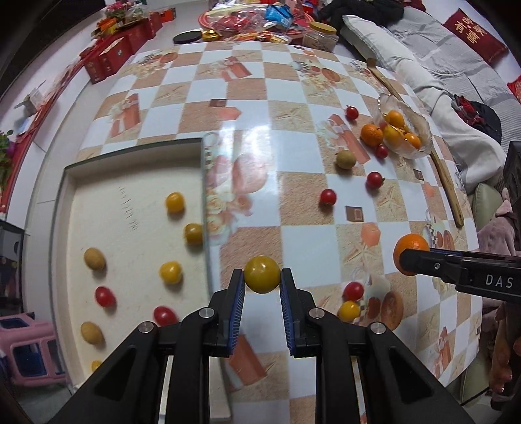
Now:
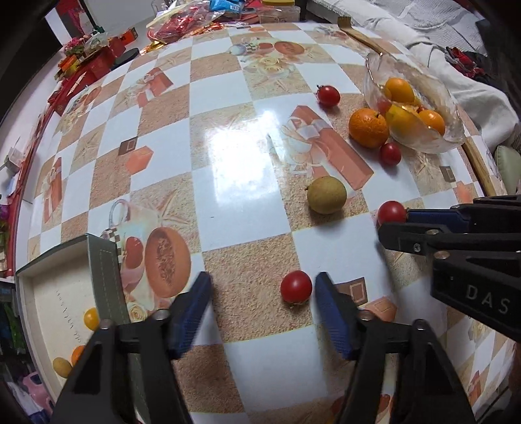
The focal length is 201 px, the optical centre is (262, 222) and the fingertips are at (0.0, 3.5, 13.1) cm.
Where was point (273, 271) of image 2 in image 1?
[314, 189]
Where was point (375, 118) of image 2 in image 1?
[376, 129]
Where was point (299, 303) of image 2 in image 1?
[330, 205]
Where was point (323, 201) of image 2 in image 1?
[345, 160]
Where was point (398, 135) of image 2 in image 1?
[388, 143]
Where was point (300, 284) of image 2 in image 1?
[331, 195]
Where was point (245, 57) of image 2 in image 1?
[302, 73]
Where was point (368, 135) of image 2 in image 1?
[371, 138]
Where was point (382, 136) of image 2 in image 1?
[378, 140]
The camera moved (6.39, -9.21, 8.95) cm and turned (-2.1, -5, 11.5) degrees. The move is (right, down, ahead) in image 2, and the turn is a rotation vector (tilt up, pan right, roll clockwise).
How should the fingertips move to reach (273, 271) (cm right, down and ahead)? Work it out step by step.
Same point in image 1: (314, 189)
Lens distortion: small
With the camera's turn undone = (314, 189) rotated by (2.1, 5, -11.5) degrees = (325, 169)
Disparity in y = 169 - 271 = -102 px
Pixels from centre = 169 - 222 = -53 px
Depth = (focal length · move down - pixels from centre · move ahead) / disparity = (201 · (-9.21) - (-53) · 8.95) / (-102) = (-1851.21 - (-474.35)) / (-102) = -1376.86 / (-102) = 13.5 cm
Right of the camera = (x - centre x) · depth / focal length = (273 - 262) · 13.5 / 201 = 0.7 cm
Down from the camera = (y - centre y) · depth / focal length = (271 - 222) · 13.5 / 201 = 3.3 cm
From the fingertips = (right, down, depth) - fingertips = (0.7, 3.3, 13.5) - (0.0, 3.5, 13.1) = (0.7, -0.2, 0.4) cm
Between the fingers? yes
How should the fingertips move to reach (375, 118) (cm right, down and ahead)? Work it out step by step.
Same point in image 1: (376, 129)
Lens distortion: too large to triangulate
Depth ≈ 12.8 cm
Right of the camera ≈ 9.1 cm
Down from the camera ≈ -8.4 cm
From the fingertips = (right, down, depth) - fingertips = (9.1, -8.4, 12.8) - (0.0, 3.5, 13.1) = (9.1, -11.9, -0.3) cm
Between the fingers? no
